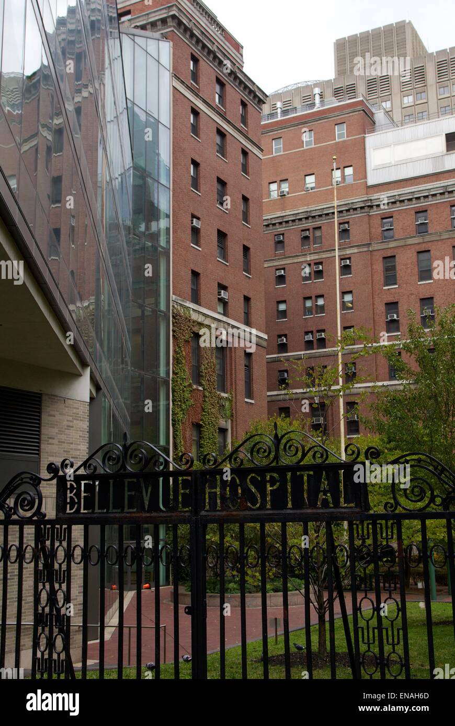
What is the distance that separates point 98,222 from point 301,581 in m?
15.0

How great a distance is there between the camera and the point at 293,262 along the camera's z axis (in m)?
58.6

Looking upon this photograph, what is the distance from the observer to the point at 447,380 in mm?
19469

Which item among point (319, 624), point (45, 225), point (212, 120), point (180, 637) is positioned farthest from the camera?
point (212, 120)

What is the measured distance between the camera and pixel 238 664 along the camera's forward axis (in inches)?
538

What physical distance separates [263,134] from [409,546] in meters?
59.2

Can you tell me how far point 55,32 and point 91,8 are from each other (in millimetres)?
5258

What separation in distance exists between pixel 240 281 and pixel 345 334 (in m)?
20.4

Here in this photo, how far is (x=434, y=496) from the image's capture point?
230 inches

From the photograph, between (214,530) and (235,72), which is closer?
(214,530)

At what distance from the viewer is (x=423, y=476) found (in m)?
18.0

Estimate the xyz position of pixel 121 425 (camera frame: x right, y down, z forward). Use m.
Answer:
(-3.51, 2.07, 24.92)

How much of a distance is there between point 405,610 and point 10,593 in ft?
31.9

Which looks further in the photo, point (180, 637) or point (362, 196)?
point (362, 196)

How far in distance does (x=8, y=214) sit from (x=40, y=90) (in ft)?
8.97

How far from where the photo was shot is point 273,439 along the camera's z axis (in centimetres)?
594

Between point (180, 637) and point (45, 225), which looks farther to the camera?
point (180, 637)

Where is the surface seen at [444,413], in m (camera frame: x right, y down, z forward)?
(5.60, 1.30, 19.38)

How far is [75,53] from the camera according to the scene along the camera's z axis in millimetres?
13391

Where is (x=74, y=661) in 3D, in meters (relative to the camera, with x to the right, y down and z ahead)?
(-2.97, 5.81, 14.62)

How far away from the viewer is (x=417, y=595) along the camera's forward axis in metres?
28.0

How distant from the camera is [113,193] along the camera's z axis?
2106 centimetres

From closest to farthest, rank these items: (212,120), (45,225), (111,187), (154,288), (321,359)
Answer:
(45,225) < (111,187) < (154,288) < (212,120) < (321,359)
